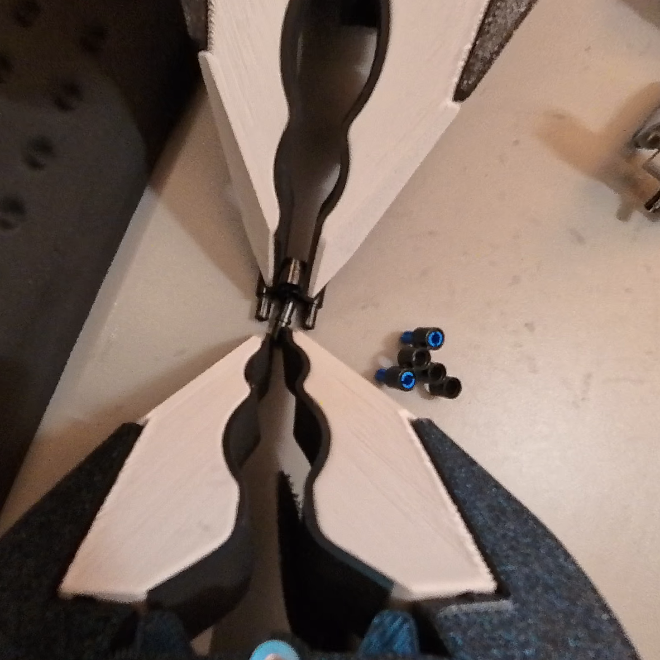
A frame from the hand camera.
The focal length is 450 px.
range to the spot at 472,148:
18.3cm
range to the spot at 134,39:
15.4cm
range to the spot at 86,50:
15.0cm
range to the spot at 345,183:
12.7cm
